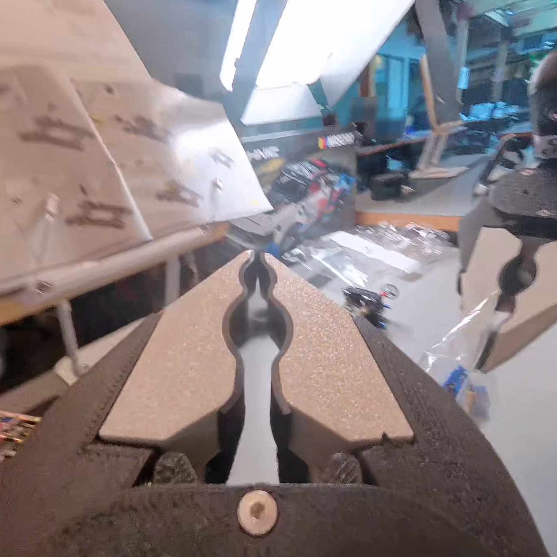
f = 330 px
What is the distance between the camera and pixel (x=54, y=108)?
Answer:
Roughly 31.4cm.
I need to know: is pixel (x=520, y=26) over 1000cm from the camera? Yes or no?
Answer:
No.
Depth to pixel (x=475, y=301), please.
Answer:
Roughly 22.3cm.
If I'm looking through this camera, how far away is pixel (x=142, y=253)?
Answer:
Roughly 34.0cm.
